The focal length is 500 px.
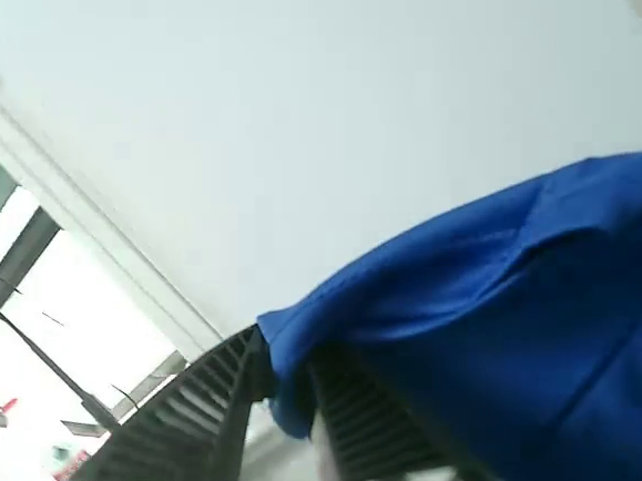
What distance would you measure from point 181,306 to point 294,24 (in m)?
0.349

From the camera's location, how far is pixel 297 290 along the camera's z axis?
1.920ft

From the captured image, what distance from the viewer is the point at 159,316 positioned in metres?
0.614

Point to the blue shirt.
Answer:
[486,348]

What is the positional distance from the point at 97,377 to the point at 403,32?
88.0cm

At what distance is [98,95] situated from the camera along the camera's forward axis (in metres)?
0.590

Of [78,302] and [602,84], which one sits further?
[78,302]

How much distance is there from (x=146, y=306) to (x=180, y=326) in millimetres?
49

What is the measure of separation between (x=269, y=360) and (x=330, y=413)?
0.097 ft

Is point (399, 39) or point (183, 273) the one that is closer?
point (399, 39)

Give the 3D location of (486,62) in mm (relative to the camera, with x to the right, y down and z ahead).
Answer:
(164, -177, 508)

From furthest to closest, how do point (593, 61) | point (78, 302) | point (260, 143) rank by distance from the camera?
point (78, 302) → point (260, 143) → point (593, 61)

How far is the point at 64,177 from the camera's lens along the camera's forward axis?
2.008ft

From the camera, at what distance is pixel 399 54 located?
0.522 metres

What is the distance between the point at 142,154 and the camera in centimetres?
59.3

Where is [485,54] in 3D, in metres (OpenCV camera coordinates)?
(0.162, -0.184, 0.506)

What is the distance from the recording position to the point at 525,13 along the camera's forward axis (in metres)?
0.494

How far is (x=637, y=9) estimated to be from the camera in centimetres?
47.0
